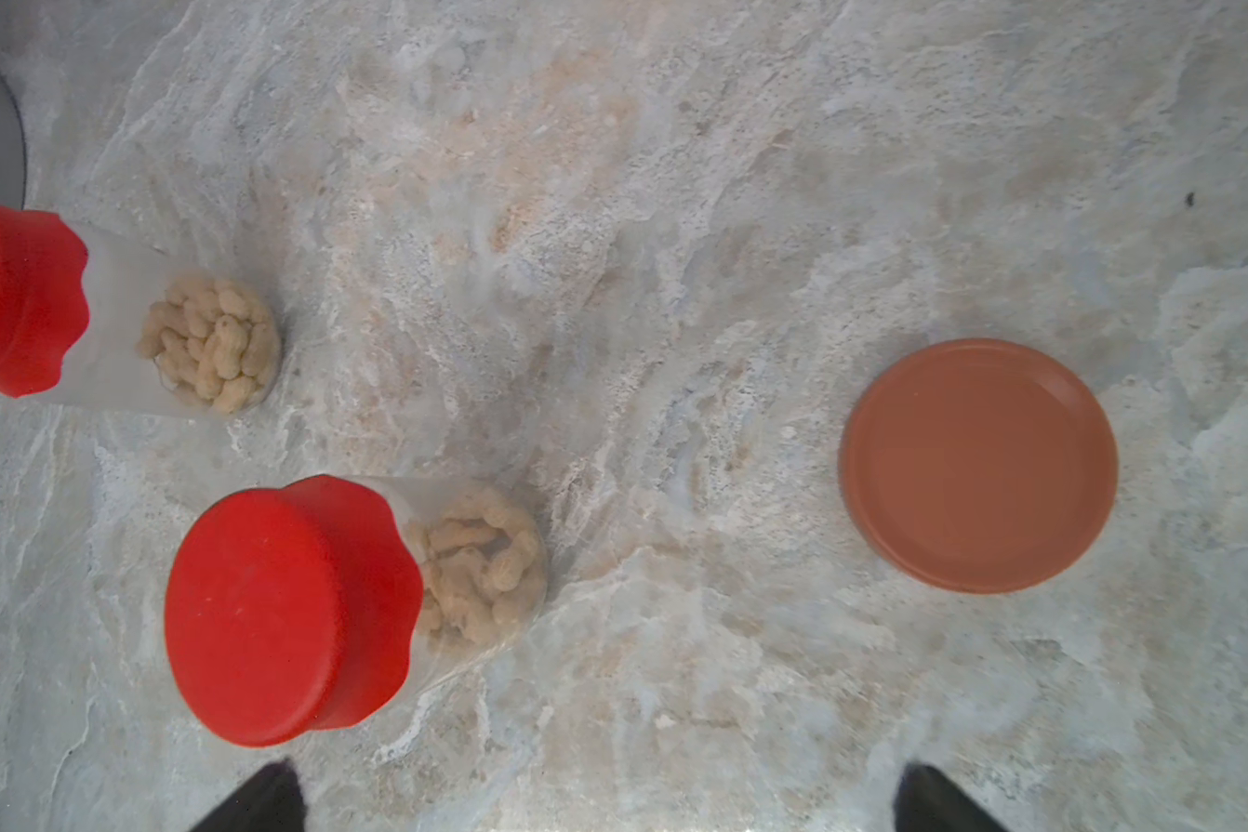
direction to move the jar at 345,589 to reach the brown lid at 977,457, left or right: right
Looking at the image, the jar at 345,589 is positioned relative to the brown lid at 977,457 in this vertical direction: down.
